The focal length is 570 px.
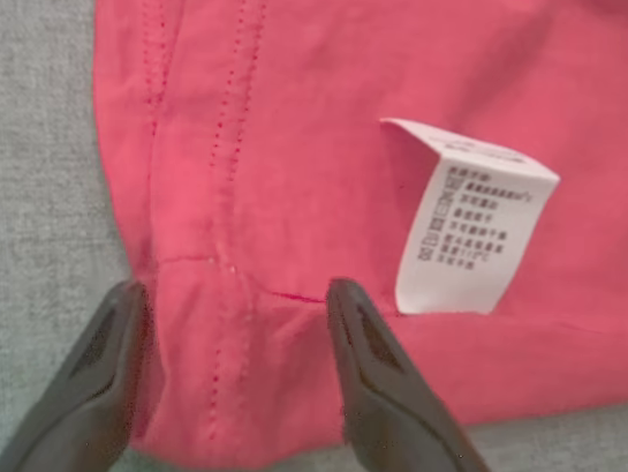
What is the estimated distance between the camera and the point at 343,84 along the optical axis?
13.5cm

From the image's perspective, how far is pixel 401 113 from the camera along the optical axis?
14.2 centimetres

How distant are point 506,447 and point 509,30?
4.40 inches

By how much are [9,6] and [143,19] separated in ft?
0.09

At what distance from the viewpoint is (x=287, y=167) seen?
0.401 ft

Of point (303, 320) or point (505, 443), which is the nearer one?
point (303, 320)

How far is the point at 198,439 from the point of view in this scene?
89 millimetres

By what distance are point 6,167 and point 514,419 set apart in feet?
0.41

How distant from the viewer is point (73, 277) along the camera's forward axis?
0.10 m

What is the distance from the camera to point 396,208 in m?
0.13

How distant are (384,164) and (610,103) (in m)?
0.10

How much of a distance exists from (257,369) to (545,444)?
0.08 metres

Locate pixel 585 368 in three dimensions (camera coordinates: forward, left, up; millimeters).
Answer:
(143, -65, -32)

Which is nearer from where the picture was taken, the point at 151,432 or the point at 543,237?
the point at 151,432

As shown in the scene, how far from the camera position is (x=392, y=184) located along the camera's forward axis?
0.443 feet

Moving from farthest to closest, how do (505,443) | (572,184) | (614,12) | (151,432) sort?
(614,12), (572,184), (505,443), (151,432)

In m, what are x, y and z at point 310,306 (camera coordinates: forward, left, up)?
(0.112, 0.001, -0.014)

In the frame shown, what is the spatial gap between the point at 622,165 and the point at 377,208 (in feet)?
0.30

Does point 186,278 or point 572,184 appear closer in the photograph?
point 186,278

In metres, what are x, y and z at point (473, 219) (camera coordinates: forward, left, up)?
(0.119, -0.032, 0.003)

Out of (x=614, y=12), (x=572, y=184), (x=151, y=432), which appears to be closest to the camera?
(x=151, y=432)

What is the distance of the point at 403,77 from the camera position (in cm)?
14.4

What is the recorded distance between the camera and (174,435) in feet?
0.29
